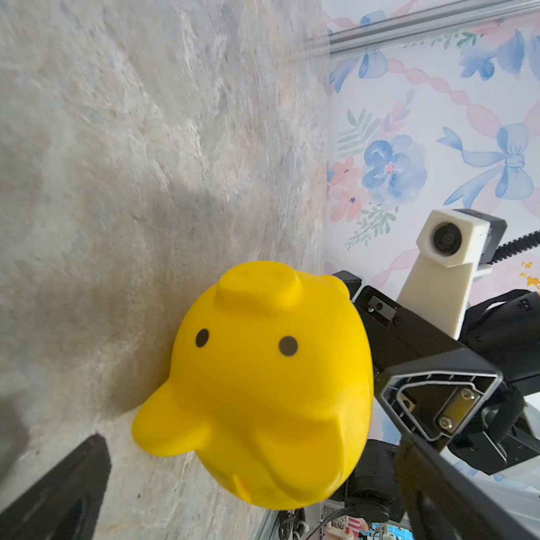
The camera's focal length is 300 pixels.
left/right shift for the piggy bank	Right 0.003 metres.
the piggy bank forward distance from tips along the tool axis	0.013 metres.
